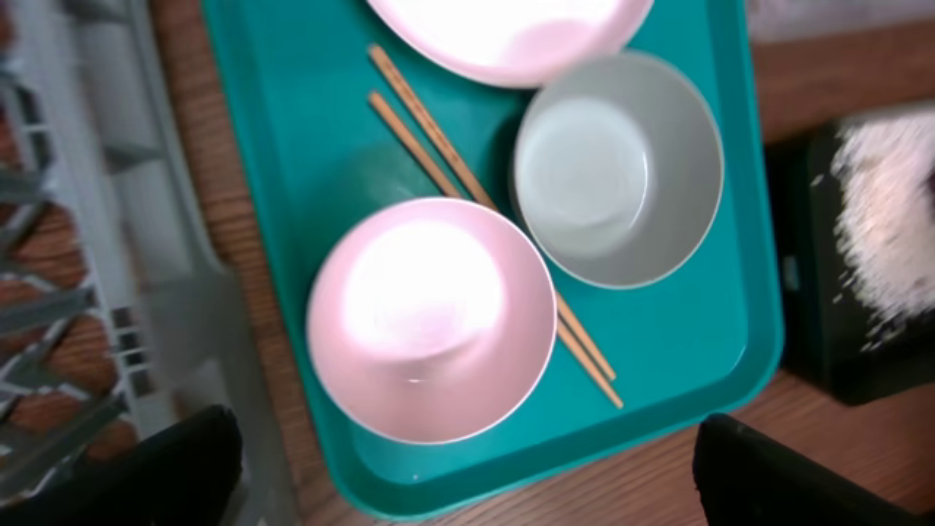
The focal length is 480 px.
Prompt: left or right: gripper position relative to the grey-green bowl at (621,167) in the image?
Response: Left.

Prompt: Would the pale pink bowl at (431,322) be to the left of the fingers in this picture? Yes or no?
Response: Yes.

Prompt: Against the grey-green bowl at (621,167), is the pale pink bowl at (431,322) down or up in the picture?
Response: Down.

